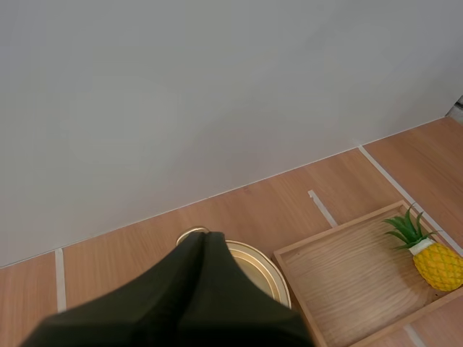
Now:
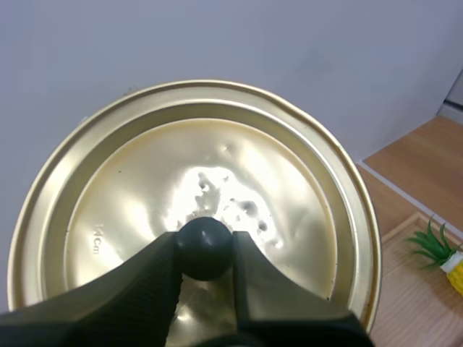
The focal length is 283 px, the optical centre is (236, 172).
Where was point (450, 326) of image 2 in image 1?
[404, 299]
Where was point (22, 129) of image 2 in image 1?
[54, 38]
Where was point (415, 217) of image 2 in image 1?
[399, 204]
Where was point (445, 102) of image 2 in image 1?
[456, 104]
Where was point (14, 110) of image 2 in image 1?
[51, 19]
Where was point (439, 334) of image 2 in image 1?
[392, 304]
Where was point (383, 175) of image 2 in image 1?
[378, 162]
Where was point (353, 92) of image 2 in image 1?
[365, 72]
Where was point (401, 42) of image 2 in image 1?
[422, 30]
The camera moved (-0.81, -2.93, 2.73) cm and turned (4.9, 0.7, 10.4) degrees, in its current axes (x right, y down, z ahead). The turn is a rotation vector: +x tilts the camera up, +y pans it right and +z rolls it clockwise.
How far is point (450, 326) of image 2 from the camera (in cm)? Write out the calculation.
Same point in image 1: (404, 299)
Lens distortion: small
Without the rotation = (404, 299) rotated by (-4.9, -0.7, -10.4) degrees = (429, 294)
Disparity in y = 294 - 326 = -32 px
Pixels from centre = 294 - 172 = 122 px
Depth = (focal length * move down - pixels from centre * move ahead) / disparity = (283 * (-2.93) - 122 * 2.73) / (-32) = (-829.19 - 333.06) / (-32) = -1162.25 / (-32) = 36.3 cm
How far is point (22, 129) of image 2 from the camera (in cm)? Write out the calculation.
Same point in image 1: (54, 38)
Lens distortion: small
Without the rotation = (54, 38) rotated by (-4.9, -0.7, -10.4) degrees = (36, 99)
Disparity in y = 99 - 129 = -30 px
Pixels from centre = 99 - 172 = -73 px
Depth = (focal length * move down - pixels from centre * move ahead) / disparity = (283 * (-2.93) - (-73) * 2.73) / (-30) = (-829.19 - (-199.29)) / (-30) = -629.9 / (-30) = 21.0 cm
